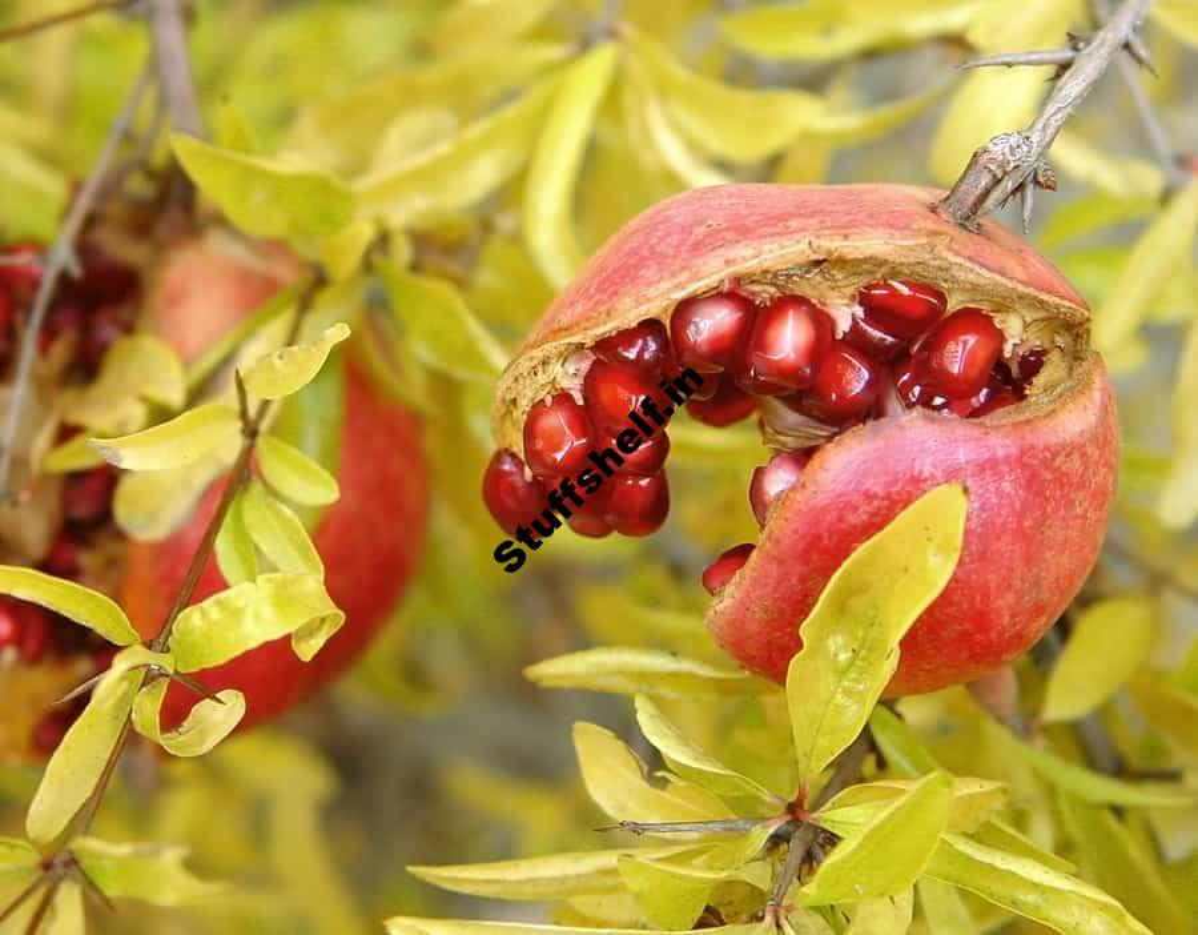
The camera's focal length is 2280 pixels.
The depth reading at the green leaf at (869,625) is 26.0 centimetres.
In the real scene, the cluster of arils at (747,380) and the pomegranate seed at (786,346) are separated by 0.8 centimetres, point to point.
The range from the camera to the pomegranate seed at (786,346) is 28.2 centimetres.
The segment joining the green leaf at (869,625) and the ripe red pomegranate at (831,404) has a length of 3.7 centimetres.
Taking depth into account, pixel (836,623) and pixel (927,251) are 4.7 centimetres apart.
